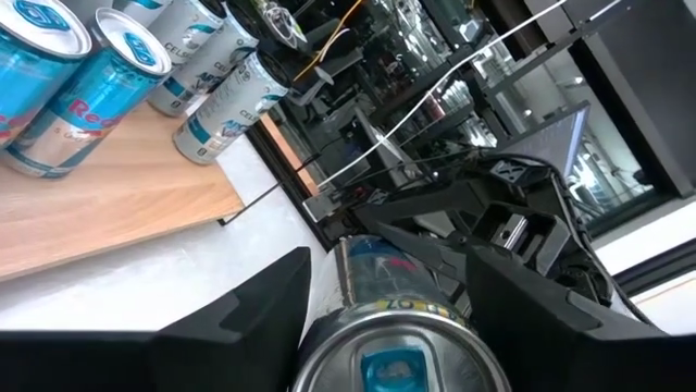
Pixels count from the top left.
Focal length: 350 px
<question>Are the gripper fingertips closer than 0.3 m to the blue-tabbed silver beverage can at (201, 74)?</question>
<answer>no</answer>
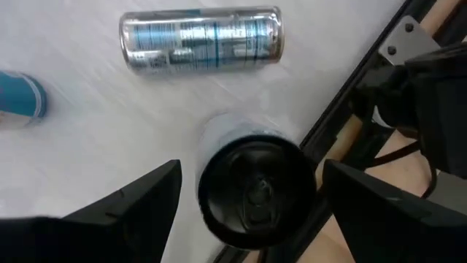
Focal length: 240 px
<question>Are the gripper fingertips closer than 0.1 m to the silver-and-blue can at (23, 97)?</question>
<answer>no</answer>
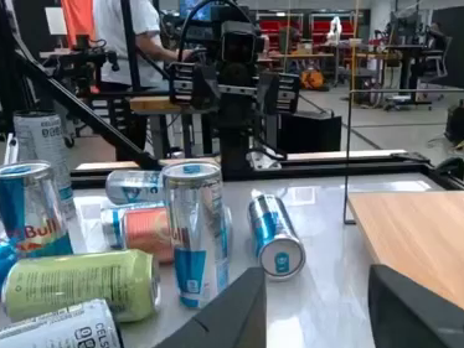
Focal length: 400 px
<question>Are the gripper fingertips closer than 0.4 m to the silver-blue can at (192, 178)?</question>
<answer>yes</answer>
